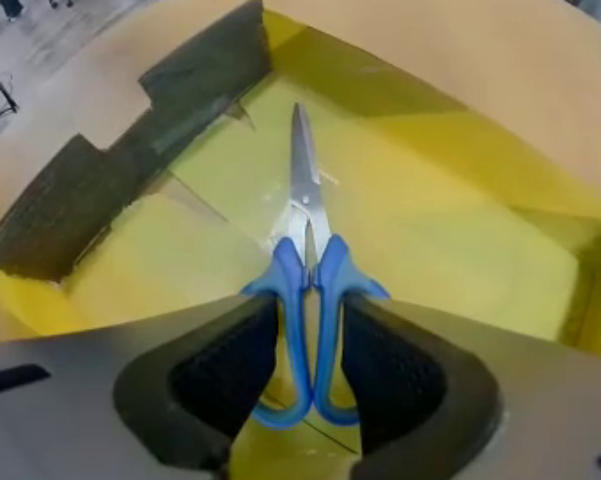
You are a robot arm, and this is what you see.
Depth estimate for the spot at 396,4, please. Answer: 17.1 centimeters
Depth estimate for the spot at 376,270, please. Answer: 13.0 centimeters
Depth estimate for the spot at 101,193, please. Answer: 13.0 centimeters
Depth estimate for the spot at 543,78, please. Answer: 14.6 centimeters
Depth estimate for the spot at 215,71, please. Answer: 12.6 centimeters
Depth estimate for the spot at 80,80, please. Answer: 17.0 centimeters
